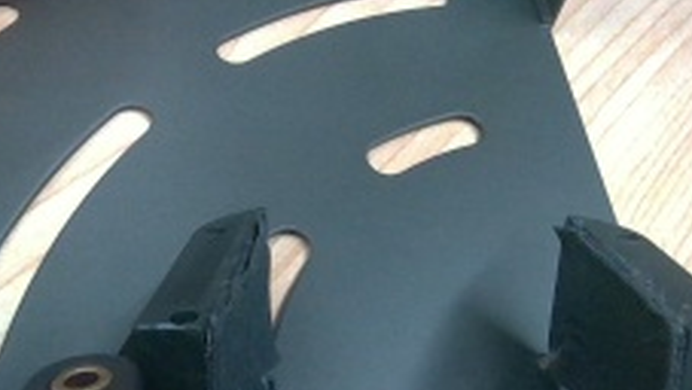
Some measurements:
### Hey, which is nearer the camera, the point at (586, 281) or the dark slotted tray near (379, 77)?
The point at (586, 281).

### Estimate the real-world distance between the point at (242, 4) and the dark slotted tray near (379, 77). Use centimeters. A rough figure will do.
About 4 centimeters.

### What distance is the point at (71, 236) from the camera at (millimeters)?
About 112 millimeters.

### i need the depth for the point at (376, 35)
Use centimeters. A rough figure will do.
About 15 centimeters.

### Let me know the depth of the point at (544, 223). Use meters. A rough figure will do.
About 0.13 meters.

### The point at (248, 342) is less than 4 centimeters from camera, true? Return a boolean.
False

